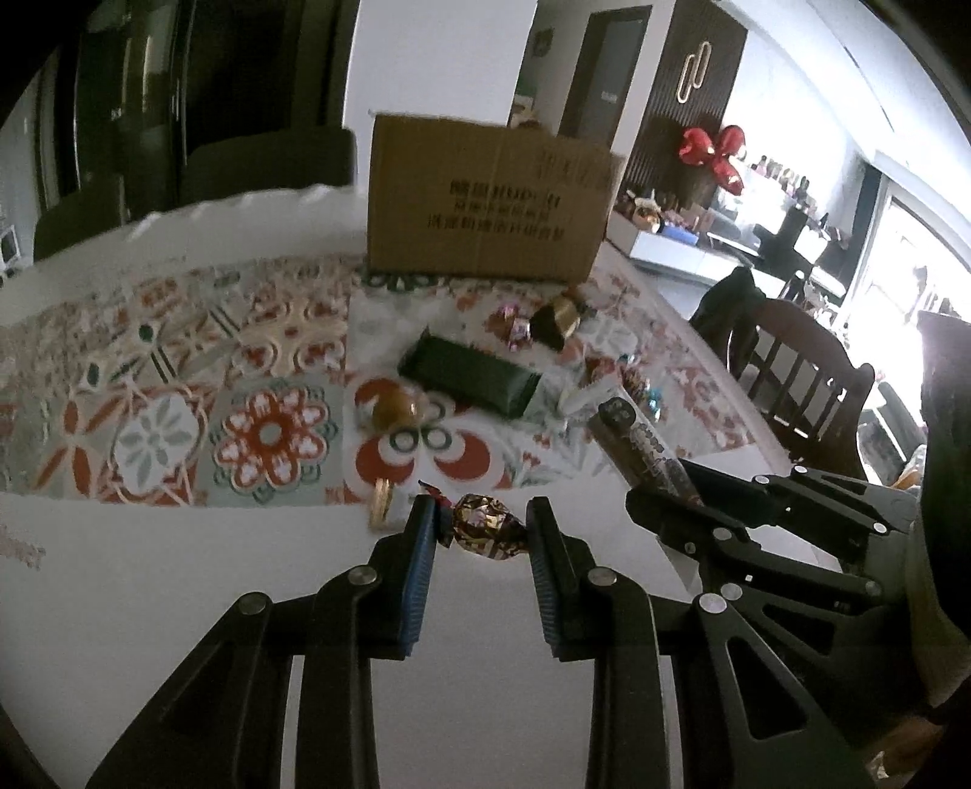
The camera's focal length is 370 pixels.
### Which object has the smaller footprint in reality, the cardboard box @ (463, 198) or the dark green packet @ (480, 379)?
The dark green packet

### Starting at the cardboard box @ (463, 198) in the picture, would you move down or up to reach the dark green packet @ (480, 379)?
Down

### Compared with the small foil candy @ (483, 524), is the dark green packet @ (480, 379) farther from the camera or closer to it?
Farther

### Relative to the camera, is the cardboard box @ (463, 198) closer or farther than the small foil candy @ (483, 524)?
Farther

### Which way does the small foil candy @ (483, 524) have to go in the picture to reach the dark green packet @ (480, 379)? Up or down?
Up

